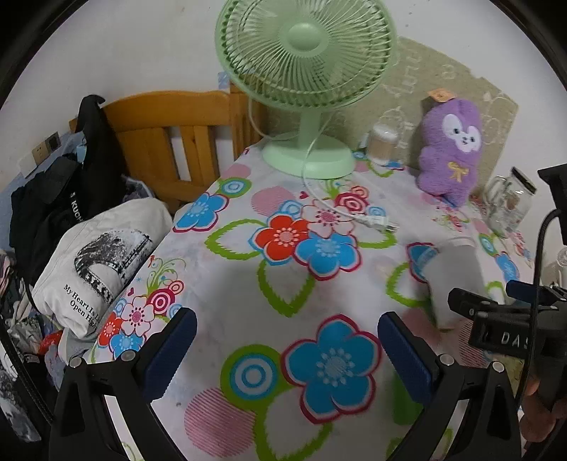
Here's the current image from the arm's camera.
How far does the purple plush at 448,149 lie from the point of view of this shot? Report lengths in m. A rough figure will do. 0.28 m
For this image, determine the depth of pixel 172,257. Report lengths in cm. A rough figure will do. 22 cm
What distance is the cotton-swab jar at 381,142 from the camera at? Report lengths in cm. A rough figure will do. 36 cm
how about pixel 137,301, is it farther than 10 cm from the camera yes
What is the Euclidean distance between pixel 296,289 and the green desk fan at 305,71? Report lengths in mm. 238 mm
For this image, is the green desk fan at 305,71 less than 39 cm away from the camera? yes
